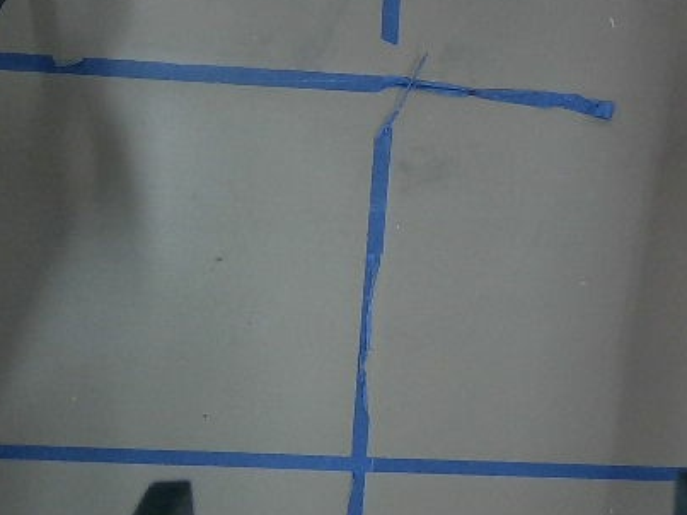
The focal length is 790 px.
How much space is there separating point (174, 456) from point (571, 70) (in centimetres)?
33.6

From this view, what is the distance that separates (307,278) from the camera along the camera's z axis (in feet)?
1.568

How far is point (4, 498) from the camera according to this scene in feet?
1.672

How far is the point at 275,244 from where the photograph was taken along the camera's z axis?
47.2cm

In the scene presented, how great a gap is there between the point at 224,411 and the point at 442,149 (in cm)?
20.9

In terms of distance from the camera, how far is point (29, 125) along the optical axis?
0.453m

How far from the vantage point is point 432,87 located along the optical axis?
0.451 meters

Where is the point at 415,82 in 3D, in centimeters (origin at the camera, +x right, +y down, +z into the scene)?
(4.1, -10.1, 45.0)

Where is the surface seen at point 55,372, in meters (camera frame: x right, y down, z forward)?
(-0.174, 0.069, 0.489)

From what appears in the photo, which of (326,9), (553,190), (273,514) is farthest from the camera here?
(273,514)

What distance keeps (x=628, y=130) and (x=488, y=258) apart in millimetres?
112

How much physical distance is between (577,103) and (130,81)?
25.7cm

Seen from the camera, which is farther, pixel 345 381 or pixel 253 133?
pixel 345 381

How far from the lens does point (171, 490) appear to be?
14.4 cm

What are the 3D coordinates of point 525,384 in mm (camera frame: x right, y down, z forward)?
(114, 79, 498)

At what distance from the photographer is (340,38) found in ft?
1.454

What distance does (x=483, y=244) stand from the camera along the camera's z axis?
0.475 m

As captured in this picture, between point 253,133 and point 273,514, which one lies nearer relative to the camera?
point 253,133

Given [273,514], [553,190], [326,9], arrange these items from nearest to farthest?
[326,9]
[553,190]
[273,514]

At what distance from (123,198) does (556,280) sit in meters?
0.263

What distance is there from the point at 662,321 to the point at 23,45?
412 millimetres

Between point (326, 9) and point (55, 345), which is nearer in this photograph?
point (326, 9)

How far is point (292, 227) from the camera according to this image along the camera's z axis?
18.51 inches
